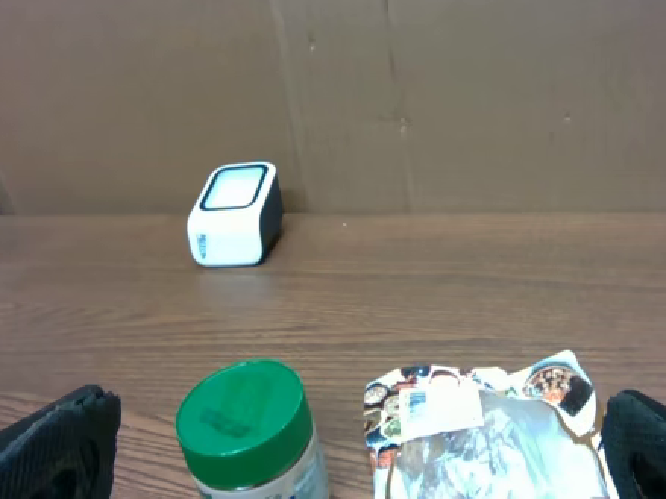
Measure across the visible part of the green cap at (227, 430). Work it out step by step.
Actual size: about 6.2 cm
Endpoints: (180, 446), (307, 404)
Size in the image = sqrt((307 - 180)^2 + (446 - 404)^2) = 134 px
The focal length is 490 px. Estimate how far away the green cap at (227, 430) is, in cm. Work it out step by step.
Distance = focal length * actual size / size in the image = 490 * 6.2 / 134 = 22.7 cm
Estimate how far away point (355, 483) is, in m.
0.296
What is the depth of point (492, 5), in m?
0.522
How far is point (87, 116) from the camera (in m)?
0.757
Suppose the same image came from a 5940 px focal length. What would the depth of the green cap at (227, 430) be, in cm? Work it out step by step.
Distance = focal length * actual size / size in the image = 5940 * 6.2 / 134 = 274.8 cm
